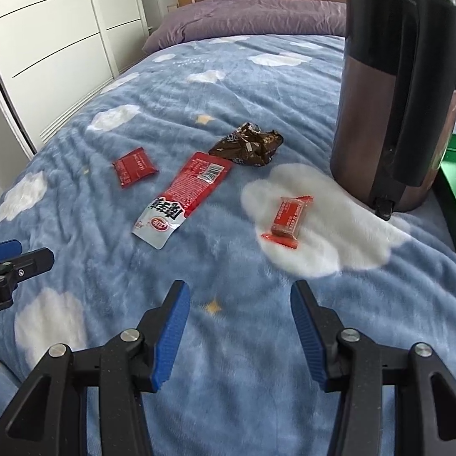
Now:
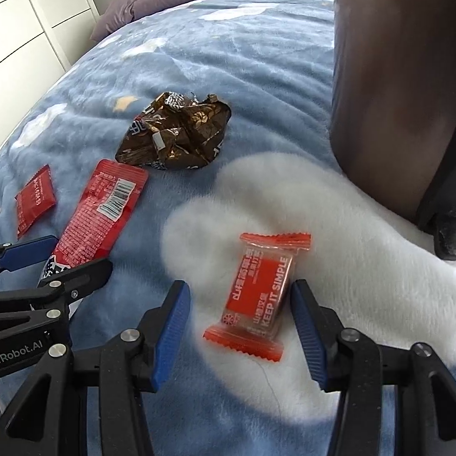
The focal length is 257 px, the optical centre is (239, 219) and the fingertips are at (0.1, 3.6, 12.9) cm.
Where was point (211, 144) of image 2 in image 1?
[269, 155]
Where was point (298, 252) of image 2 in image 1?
[307, 204]
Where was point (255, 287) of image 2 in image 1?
[287, 214]
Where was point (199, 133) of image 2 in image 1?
[265, 148]
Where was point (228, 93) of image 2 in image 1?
[276, 128]
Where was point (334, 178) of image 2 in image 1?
[328, 178]
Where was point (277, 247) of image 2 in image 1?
[297, 200]
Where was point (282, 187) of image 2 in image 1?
[303, 179]
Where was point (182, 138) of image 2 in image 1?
[258, 148]
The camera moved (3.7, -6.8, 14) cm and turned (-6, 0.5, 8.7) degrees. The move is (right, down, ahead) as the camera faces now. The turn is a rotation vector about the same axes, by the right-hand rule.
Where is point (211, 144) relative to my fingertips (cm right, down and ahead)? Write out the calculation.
Match in image 1: (269, 155)
Lens distortion: small
Without the rotation = (269, 155) rotated by (6, -0.5, -8.7) degrees = (255, 122)
Disparity in x = 255 - 211 = 44 px
Pixels from centre = 255 - 239 = 16 px
Depth = (focal length × move right - pixels from centre × move ahead) / disparity = (257 × 3.7 - 16 × 14) / 44 = (950.9 - 224) / 44 = 726.9 / 44 = 16.5 cm
Right of the camera ≈ -1.8 cm
Down from the camera ≈ -5.0 cm
Offset = (right, down, depth) - fingertips = (-1.8, -5.0, 16.5) - (0.1, 3.6, 12.9) = (-1.9, -8.6, 3.6) cm
Between the fingers? no
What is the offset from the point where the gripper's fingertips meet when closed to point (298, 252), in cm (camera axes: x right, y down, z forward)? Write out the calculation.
Match in image 1: (307, 204)
Lens distortion: small
Without the rotation = (307, 204) rotated by (6, -0.5, -8.7) degrees = (300, 167)
Disparity in y = 167 - 252 = -85 px
Pixels from centre = 167 - 219 = -52 px
Depth = (focal length × move down - pixels from centre × move ahead) / disparity = (257 × (-6.8) - (-52) × 14) / (-85) = (-1747.6 - (-728)) / (-85) = -1019.6 / (-85) = 12.0 cm
Right of the camera = (x - centre x) × depth / focal length = (298 - 239) × 12.0 / 257 = 2.8 cm
Down from the camera = (y - centre y) × depth / focal length = (252 - 219) × 12.0 / 257 = 1.5 cm
Offset = (right, down, depth) - fingertips = (2.8, 1.5, 12.0) - (0.1, 3.6, 12.9) = (2.7, -2.1, -0.9) cm
Between the fingers? no
